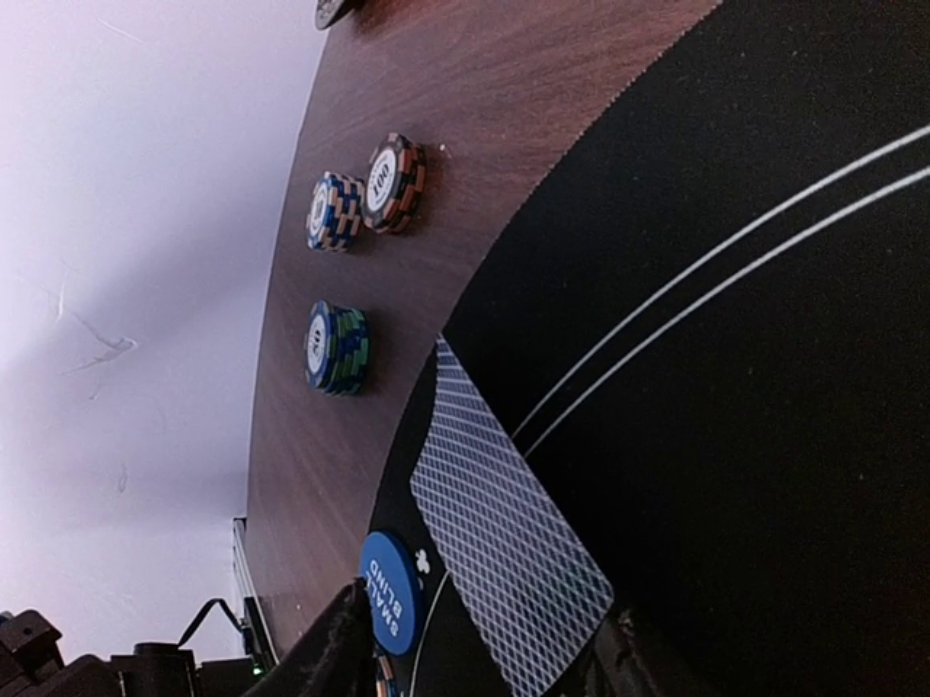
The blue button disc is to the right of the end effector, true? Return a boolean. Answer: False
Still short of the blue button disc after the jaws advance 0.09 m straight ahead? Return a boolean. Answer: False
